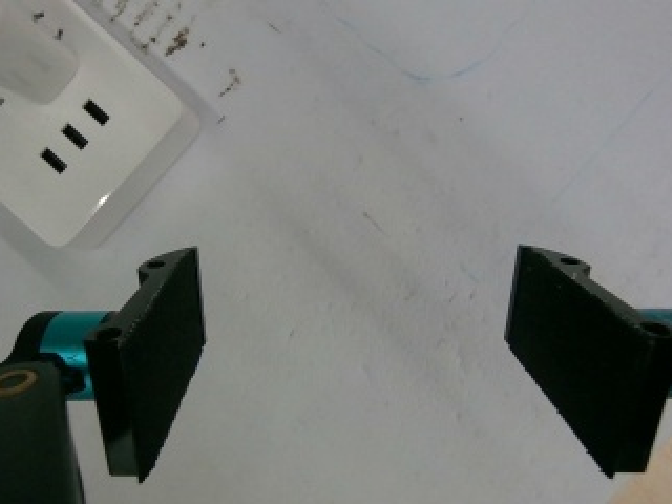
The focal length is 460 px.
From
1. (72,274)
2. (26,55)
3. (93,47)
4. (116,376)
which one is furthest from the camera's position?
(72,274)

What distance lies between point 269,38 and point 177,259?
0.166 meters

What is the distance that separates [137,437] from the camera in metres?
0.068

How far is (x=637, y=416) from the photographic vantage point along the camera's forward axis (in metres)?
0.072

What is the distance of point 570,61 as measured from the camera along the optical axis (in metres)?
0.227

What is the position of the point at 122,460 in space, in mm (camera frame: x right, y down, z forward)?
(-33, 32, 68)

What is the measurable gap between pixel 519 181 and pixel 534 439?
12.6 centimetres

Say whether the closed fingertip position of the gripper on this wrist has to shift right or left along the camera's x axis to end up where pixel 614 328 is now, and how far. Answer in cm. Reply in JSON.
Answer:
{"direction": "right", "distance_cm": 4.2}

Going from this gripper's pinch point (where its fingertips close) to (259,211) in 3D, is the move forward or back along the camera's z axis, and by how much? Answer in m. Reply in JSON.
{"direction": "forward", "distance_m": 0.108}

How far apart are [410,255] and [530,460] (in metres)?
0.117

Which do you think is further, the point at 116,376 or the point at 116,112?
the point at 116,112

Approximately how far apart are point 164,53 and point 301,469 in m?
0.215

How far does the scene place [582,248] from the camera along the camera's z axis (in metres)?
0.228

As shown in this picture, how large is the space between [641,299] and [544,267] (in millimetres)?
173

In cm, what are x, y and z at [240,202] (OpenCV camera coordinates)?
(-4.7, -2.4, 22.1)

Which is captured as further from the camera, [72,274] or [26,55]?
[72,274]

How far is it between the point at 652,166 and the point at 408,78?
126 millimetres

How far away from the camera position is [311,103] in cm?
22.1

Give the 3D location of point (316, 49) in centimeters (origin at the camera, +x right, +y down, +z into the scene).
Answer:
(-1.0, -9.9, 22.1)

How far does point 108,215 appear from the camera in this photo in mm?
200

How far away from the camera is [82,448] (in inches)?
8.62

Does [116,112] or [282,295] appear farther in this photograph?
[282,295]

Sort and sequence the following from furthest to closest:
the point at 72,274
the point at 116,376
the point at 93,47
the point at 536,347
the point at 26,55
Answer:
the point at 72,274 > the point at 93,47 > the point at 26,55 > the point at 536,347 > the point at 116,376

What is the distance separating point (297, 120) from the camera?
0.726ft

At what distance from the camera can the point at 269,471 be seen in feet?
0.732

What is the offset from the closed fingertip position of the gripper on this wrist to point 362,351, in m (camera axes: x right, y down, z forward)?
(0.011, 0.042, 0.112)

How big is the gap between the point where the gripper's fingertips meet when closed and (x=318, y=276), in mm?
111
